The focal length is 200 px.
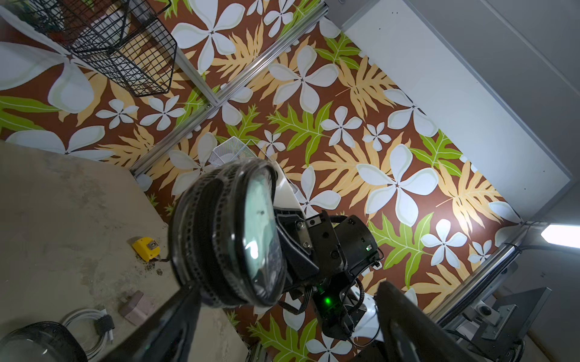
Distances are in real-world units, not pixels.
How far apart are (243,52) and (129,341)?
2.655 ft

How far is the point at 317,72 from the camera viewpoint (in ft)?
2.588

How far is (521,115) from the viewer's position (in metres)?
0.744

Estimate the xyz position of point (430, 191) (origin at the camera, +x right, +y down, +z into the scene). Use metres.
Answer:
(0.489, 0.039, 0.699)

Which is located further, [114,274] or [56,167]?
[56,167]

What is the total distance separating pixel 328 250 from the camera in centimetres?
20.5

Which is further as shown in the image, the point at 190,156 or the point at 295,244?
the point at 190,156

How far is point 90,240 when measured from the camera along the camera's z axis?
43.2cm

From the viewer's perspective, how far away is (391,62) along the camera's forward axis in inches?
31.08

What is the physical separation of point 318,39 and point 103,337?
996mm

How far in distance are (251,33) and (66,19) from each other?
1.509 feet

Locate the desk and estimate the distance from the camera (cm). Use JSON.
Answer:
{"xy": [62, 219], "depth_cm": 41.4}

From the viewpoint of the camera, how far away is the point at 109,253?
0.451 m

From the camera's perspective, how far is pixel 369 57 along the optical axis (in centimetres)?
79.1

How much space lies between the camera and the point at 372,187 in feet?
2.341

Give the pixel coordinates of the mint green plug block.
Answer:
(259,204)

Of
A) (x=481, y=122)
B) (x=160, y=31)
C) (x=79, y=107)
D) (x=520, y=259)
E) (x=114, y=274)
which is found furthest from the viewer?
(x=481, y=122)

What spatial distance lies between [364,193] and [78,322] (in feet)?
2.428

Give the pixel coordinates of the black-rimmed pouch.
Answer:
[226,238]

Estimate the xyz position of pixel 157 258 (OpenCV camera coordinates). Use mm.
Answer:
(-357, 205, 557)
